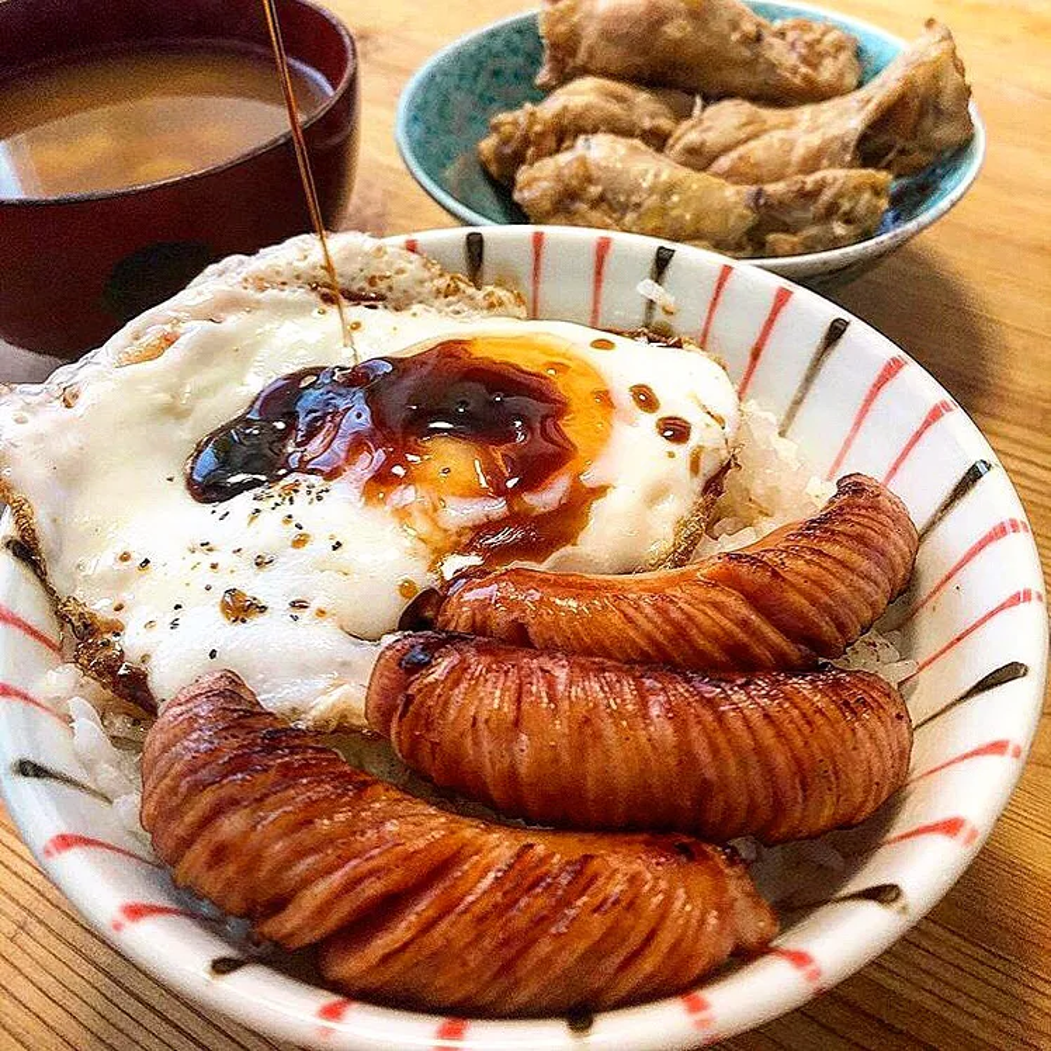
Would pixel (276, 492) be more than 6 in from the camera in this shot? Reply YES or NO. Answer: YES
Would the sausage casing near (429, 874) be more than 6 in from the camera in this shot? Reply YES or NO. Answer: YES
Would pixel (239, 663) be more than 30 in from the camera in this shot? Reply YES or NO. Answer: NO
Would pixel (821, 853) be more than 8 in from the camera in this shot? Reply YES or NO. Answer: YES
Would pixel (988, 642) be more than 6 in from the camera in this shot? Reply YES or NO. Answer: YES
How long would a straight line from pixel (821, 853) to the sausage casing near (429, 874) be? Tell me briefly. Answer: From pixel (821, 853) to the sausage casing near (429, 874) it is 74 mm.
